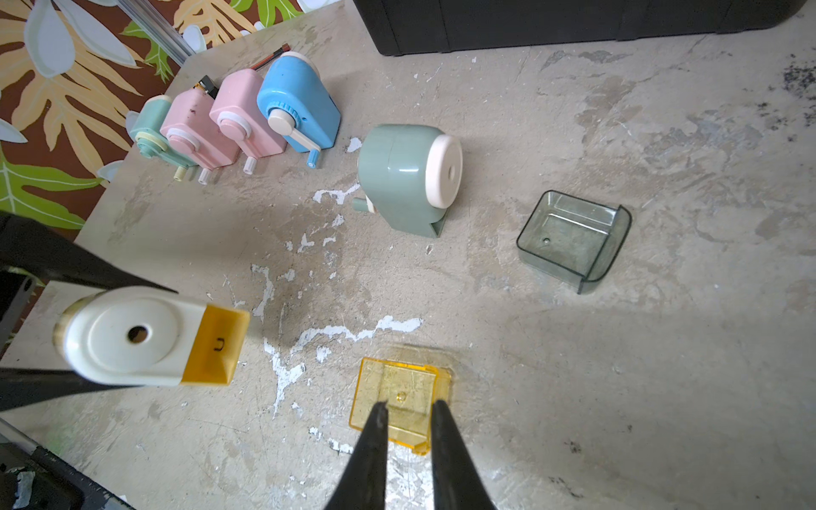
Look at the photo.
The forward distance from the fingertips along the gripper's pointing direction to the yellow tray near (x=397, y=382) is 9.6cm.
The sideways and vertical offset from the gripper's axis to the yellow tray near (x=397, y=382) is 0.8cm to the left and 9.6cm down.
